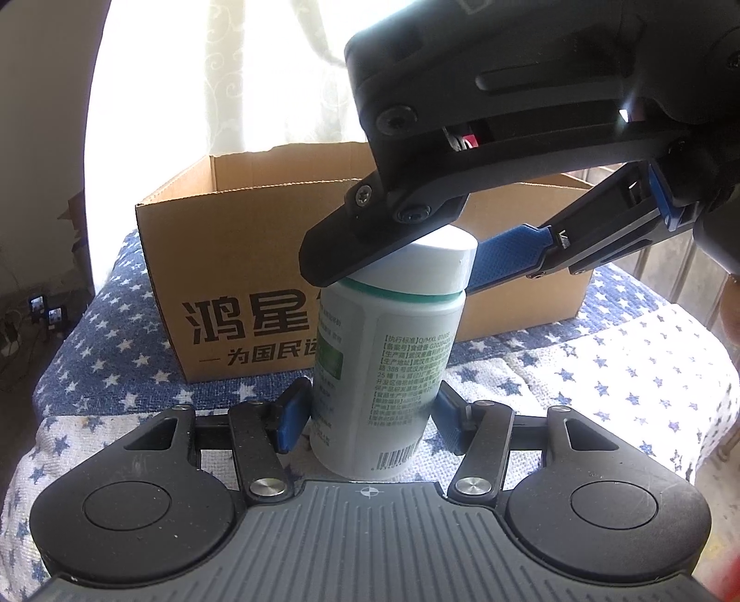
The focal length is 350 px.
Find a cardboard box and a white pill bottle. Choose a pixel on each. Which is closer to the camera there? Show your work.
Cardboard box: pixel (222, 230), depth: about 15.3 cm
White pill bottle: pixel (389, 320), depth: about 9.8 cm
Depths: 9.8 < 15.3
Closer to the camera: white pill bottle
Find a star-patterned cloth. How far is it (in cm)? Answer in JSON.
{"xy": [633, 362], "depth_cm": 22.5}
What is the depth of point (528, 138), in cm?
6.6
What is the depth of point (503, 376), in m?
0.212
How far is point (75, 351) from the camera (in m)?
0.203
